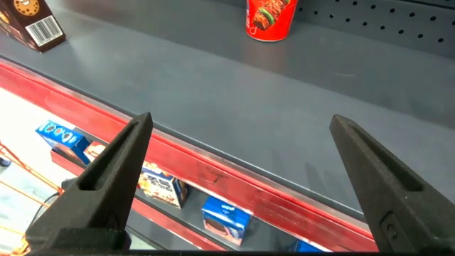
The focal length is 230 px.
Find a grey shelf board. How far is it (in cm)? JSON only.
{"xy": [244, 95], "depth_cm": 28.1}
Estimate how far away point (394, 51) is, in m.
0.344
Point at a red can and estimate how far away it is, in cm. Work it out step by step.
Location: (269, 13)
Endpoints: (246, 20), (291, 20)
Size in pixels = 291 - 246 = 45 px
True size ~ 6.5 cm
Depth = focal length * true size / size in pixels = 230 * 6.5 / 45 = 33.2 cm
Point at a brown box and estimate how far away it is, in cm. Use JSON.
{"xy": [29, 24], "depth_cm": 30.0}
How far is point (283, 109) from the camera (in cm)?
27.0
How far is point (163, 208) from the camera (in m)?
0.546
